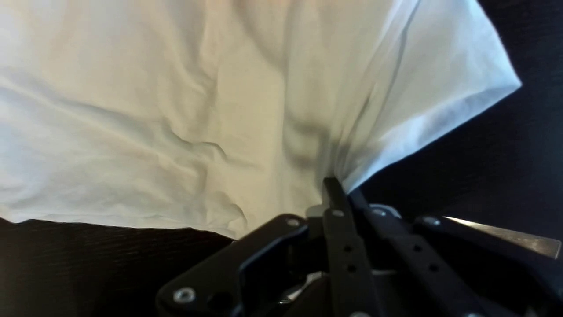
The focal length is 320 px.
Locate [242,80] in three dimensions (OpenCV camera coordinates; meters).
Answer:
(-0.030, -0.061, 0.249)

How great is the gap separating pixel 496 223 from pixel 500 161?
0.222 ft

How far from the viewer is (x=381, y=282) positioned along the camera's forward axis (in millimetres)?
92

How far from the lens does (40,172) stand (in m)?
0.26

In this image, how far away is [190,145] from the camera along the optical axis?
0.27 metres

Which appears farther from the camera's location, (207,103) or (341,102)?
(207,103)

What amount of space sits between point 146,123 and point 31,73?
0.280 ft

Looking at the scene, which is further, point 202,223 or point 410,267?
point 202,223

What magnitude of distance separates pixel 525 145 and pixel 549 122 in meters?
0.03

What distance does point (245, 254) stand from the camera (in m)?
0.10

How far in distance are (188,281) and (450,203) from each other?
29.3 centimetres

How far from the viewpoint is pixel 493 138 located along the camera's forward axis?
0.946 feet

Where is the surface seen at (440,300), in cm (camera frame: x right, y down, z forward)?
(3.7, 3.2, 7.5)

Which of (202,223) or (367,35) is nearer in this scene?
(367,35)

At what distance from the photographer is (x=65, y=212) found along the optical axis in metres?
0.28

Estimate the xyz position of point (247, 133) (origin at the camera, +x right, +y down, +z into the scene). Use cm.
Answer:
(-2.8, -2.2, 26.5)

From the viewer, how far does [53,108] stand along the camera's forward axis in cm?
25.1

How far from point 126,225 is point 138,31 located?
0.17m

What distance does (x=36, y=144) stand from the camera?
0.26 metres

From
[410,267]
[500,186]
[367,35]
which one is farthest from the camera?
[500,186]

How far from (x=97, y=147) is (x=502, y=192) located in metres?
0.37

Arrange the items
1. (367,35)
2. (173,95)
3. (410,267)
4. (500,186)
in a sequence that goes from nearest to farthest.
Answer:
(410,267) → (367,35) → (173,95) → (500,186)

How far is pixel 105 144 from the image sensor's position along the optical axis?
266 millimetres
